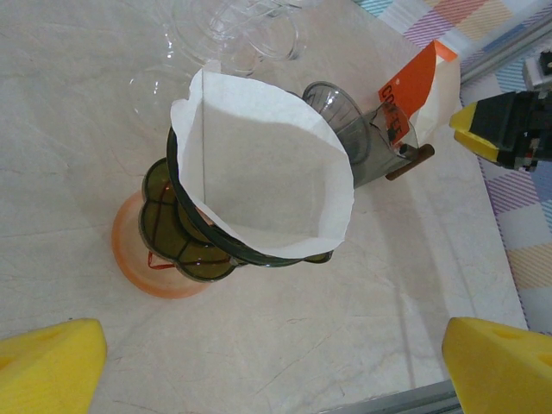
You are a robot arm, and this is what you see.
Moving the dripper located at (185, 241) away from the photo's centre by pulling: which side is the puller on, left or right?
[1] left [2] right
1
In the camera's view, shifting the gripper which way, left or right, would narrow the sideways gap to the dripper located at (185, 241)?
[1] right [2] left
2
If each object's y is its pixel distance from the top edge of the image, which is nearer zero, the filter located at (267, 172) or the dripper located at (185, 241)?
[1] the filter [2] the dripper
1
